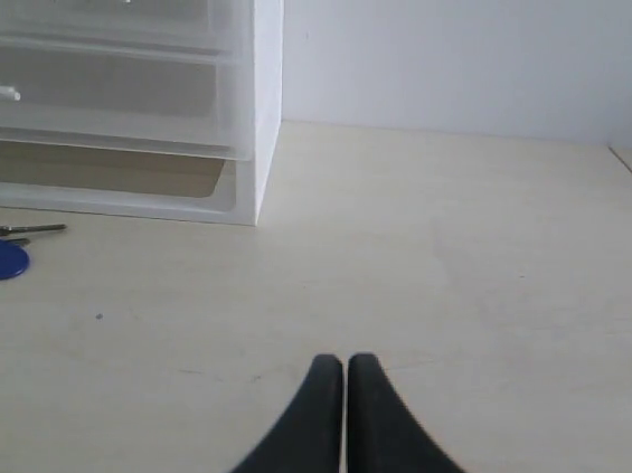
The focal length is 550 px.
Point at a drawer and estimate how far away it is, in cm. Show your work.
Pixel: (120, 101)
Edge pixels: (120, 148), (127, 54)
Span in the image = sqrt((127 - 120)**2 + (148 - 54)**2) = 94 px
Real span ~ 7.4 cm
Distance = focal length * real span / span in the image = 550 * 7.4 / 94 = 43.3 cm
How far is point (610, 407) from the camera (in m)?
0.345
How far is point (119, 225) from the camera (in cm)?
45.4
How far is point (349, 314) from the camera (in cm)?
39.4
